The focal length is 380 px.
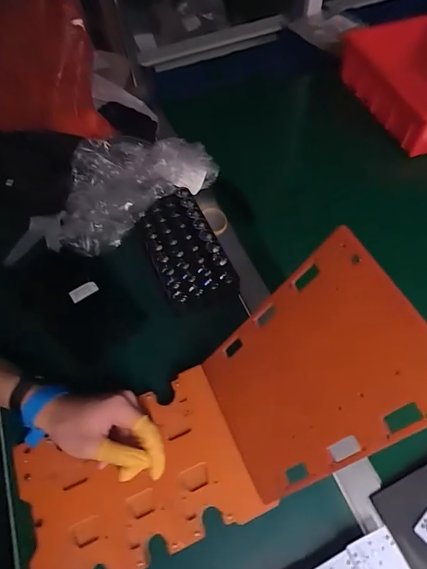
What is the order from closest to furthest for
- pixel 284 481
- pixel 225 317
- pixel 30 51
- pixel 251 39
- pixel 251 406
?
1. pixel 284 481
2. pixel 251 406
3. pixel 225 317
4. pixel 30 51
5. pixel 251 39

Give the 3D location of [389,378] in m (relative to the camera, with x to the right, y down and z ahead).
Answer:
(0.136, 0.072, 0.289)

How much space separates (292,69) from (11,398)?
0.844 m

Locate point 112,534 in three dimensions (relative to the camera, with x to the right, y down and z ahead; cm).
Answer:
(-10.2, 25.1, 37.7)

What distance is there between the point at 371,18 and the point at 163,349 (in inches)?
38.69

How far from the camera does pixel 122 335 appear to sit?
0.510m

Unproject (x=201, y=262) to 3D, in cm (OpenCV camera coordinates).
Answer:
(-1.6, -3.1, 53.3)

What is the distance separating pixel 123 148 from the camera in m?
0.555

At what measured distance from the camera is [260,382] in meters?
0.395

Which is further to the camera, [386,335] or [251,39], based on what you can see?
[251,39]

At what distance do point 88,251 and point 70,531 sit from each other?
1.159 feet

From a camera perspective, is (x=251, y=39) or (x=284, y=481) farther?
(x=251, y=39)

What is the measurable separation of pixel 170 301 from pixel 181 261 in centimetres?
5.9

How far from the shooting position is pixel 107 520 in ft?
1.254

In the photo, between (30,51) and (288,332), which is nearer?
(288,332)

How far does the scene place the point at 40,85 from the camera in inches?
24.11

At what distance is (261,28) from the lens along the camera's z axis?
0.864 metres

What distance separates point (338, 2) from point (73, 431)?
1170 mm

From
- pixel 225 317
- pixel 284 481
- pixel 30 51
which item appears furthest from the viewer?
pixel 30 51

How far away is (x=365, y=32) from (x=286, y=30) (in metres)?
0.224

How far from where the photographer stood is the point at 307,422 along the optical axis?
0.346m

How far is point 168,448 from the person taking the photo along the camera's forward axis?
0.417m

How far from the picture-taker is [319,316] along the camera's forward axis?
340 millimetres
